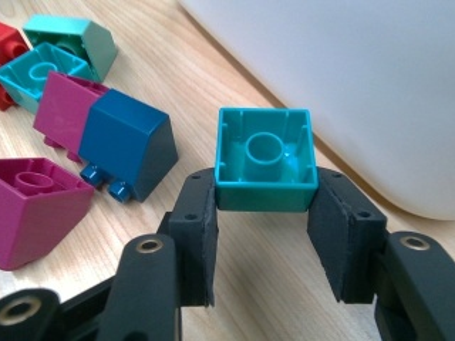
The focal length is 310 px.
From the camera's viewpoint, on which side of the teal block at (265, 169) is the dark blue block at (127, 147) located: left or right?
Answer:
Left.
If I'm looking into the lens and want the dark blue block at (127, 147) moved next to the teal block at (265, 169), do I move it to my left or right?
Answer:
Left.
